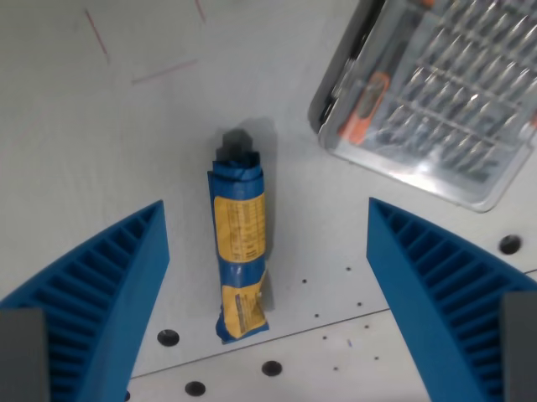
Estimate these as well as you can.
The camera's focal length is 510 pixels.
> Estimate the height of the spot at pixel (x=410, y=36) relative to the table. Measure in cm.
1.6 cm
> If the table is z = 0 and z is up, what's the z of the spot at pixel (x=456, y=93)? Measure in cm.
1.6 cm
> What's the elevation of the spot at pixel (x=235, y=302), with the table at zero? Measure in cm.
3.1 cm
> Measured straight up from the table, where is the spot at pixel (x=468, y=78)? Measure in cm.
1.5 cm
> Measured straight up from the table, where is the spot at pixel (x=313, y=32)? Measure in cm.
0.0 cm
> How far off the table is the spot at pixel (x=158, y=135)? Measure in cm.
0.0 cm
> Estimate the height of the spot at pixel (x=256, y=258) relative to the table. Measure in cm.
2.9 cm
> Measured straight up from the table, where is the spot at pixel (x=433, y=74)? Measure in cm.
1.6 cm
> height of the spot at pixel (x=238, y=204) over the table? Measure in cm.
3.3 cm
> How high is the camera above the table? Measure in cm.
32.7 cm
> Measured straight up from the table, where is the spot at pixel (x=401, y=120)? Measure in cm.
1.7 cm
